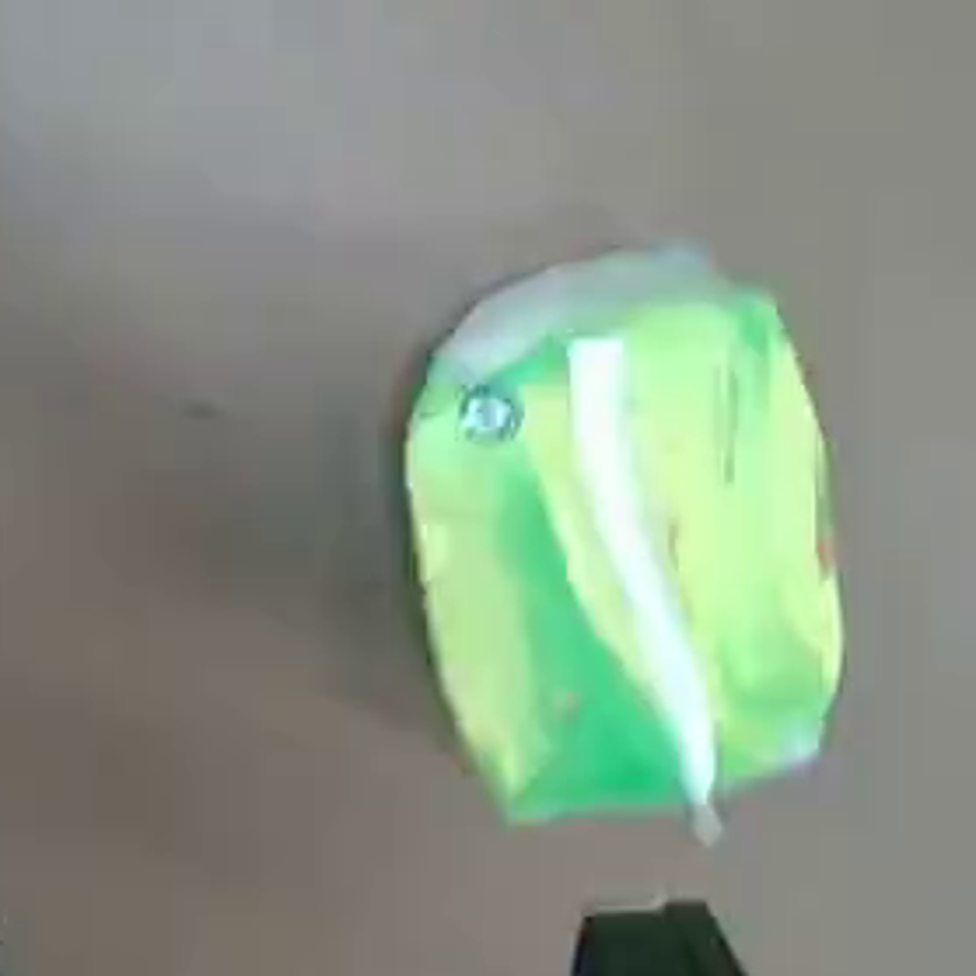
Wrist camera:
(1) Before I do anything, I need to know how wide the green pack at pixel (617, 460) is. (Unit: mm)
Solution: 113 millimeters
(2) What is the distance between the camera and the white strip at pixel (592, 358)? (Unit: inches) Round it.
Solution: 13 inches
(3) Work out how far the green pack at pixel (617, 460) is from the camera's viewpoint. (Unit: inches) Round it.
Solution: 13 inches
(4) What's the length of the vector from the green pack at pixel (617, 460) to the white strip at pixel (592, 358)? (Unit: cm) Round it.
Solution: 3 centimeters
